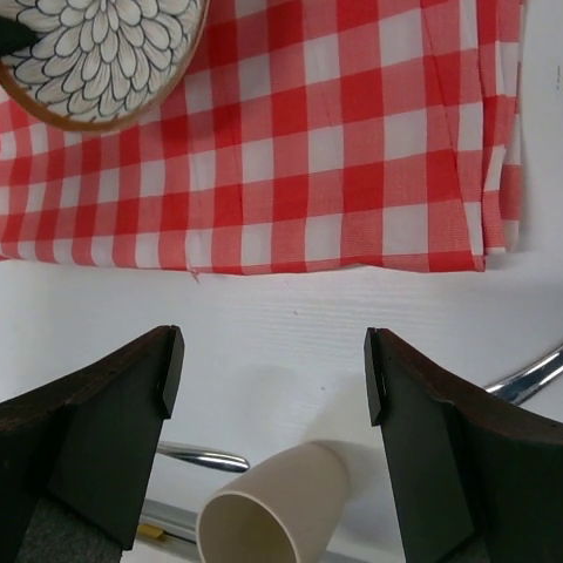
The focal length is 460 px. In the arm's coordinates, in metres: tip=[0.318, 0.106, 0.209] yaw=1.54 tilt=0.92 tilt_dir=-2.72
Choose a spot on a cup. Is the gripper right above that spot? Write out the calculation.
Cup: pixel (277, 515)
Where the gripper would land: (423, 289)
Gap right in the picture ≈ -0.056 m
Gap up in the picture ≈ -0.126 m
Picture right, in the arm's axes = (cos(yaw), sin(yaw)) = (cos(1.54), sin(1.54)) = (0.031, 1.000)
Picture up, in the arm's axes = (-sin(yaw), cos(yaw)) = (-1.000, 0.031)
Move = gap right × picture right + gap up × picture up = -0.056 × (0.031, 1.000) + (-0.126) × (-1.000, 0.031) = (0.124, -0.060) m
Target = tip + move = (0.318, 0.106) + (0.124, -0.060) = (0.442, 0.046) m
Length of the move = √(0.124² + (-0.060)²) = 0.138 m
Lined up (within 0.02 m)? 0.138 ≥ 0.02, so no
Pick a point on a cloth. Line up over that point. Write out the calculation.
Cloth: pixel (332, 134)
Where the gripper would land: (423, 289)
Gap right in the picture ≈ -0.061 m
Gap up in the picture ≈ 0.108 m
Picture right, in the arm's axes = (cos(yaw), sin(yaw)) = (cos(1.54), sin(1.54)) = (0.031, 1.000)
Picture up, in the arm's axes = (-sin(yaw), cos(yaw)) = (-1.000, 0.031)
Move = gap right × picture right + gap up × picture up = -0.061 × (0.031, 1.000) + 0.108 × (-1.000, 0.031) = (-0.110, -0.058) m
Target = tip + move = (0.318, 0.106) + (-0.110, -0.058) = (0.208, 0.048) m
Length of the move = √((-0.110)² + (-0.058)²) = 0.124 m
Already lined up (within 0.02 m)? 0.124 ≥ 0.02, so no
